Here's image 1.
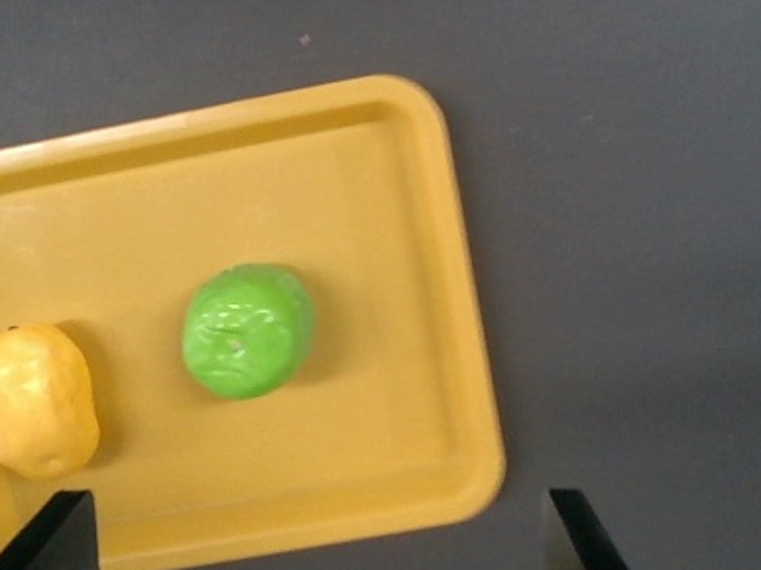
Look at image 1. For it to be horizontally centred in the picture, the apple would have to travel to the right.
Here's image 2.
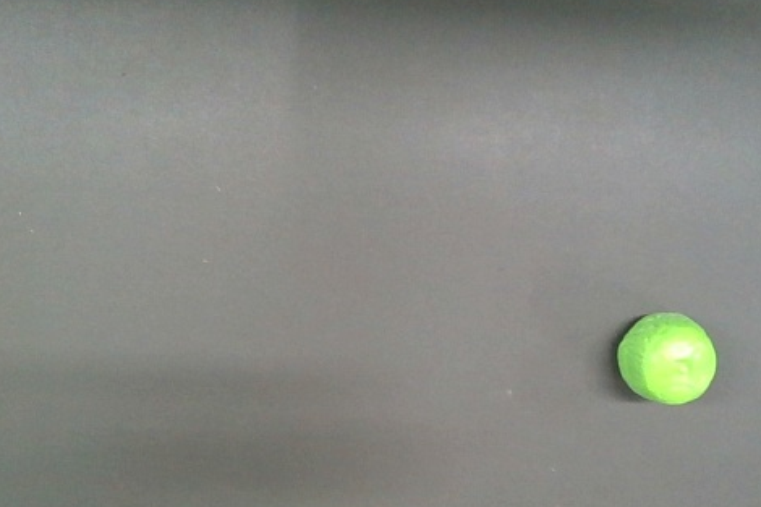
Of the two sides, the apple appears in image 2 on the right.
